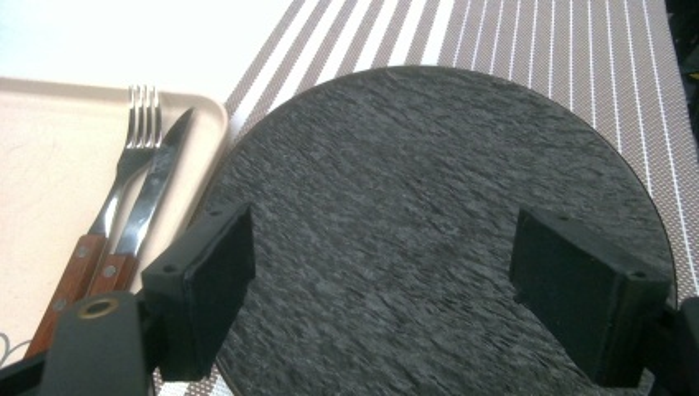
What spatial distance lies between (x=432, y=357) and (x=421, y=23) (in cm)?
23.5

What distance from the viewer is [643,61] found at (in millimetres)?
230

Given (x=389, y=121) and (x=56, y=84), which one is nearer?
(x=389, y=121)

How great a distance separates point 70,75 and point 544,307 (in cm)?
35.2

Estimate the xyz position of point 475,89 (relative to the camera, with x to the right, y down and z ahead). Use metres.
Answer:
(0.073, -0.063, 0.205)

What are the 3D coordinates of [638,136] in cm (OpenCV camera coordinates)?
(16.6, -3.6, 20.3)

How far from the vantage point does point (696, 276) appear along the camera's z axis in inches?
6.26

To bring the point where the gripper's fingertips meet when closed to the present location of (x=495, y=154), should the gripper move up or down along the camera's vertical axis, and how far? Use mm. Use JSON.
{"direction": "up", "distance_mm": 32}

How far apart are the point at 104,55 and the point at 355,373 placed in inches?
12.28

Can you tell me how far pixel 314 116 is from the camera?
20.3cm

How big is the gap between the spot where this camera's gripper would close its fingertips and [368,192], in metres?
0.073

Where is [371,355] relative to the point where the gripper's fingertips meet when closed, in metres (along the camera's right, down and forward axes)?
(0.001, 0.055, 0.031)

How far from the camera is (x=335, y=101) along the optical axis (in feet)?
0.680

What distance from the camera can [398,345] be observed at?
0.146m

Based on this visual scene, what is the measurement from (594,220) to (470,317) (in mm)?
73

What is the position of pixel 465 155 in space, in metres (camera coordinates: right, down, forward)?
(0.063, -0.023, 0.192)

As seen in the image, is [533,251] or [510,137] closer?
[533,251]

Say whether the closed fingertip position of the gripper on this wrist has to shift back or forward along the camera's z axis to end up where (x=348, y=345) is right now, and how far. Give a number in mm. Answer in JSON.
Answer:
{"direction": "forward", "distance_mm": 34}

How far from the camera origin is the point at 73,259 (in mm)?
177

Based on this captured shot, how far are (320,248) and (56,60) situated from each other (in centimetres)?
29.1

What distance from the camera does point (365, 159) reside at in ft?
0.635

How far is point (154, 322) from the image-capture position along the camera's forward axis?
0.064 metres

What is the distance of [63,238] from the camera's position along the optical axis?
0.656 ft

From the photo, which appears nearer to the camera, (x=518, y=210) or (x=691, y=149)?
(x=518, y=210)

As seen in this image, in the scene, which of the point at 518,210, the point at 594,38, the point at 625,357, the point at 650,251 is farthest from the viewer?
the point at 594,38

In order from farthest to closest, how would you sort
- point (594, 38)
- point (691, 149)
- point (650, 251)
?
1. point (594, 38)
2. point (691, 149)
3. point (650, 251)

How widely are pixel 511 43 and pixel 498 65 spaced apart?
2.5 cm
